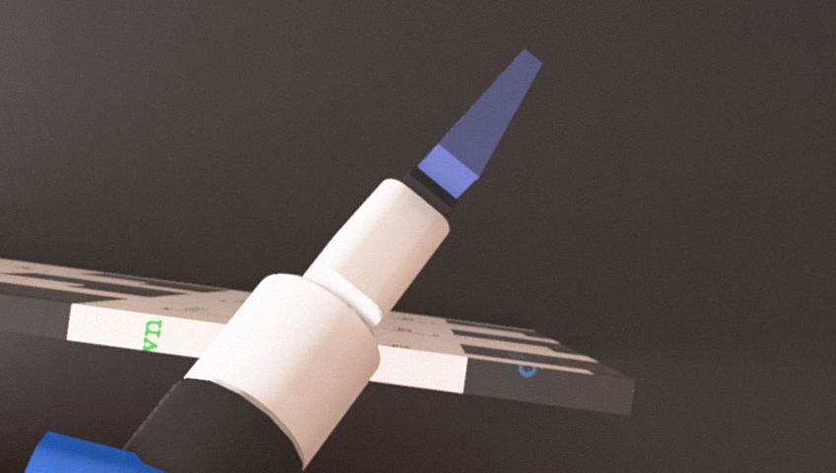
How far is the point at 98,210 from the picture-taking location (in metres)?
2.044

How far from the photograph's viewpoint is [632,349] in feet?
6.697

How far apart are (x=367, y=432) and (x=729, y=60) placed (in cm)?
54.4

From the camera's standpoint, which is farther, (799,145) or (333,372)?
(799,145)

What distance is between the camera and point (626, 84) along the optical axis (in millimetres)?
2047

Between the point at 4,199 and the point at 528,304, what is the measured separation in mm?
561

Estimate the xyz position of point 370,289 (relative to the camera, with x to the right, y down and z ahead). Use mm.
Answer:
(-19, 21, 791)

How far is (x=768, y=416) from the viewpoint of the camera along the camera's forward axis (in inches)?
80.31

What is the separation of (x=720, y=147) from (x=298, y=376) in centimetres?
133.0

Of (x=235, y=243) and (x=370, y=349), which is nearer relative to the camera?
(x=370, y=349)

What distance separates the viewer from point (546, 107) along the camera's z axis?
2.046m

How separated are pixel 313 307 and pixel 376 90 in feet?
4.165

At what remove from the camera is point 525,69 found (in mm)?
858

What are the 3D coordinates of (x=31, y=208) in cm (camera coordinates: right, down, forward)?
(-40.6, -2.9, 204.4)

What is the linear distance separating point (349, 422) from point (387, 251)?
1255 millimetres

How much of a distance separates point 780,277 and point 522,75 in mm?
1240

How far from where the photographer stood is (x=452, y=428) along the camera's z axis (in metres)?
2.040

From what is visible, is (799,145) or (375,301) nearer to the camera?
(375,301)

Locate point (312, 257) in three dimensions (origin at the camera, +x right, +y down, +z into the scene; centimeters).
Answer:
(-11.1, 2.2, 204.3)

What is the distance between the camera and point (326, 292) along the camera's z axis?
0.795m

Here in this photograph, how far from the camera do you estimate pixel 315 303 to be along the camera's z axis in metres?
0.792
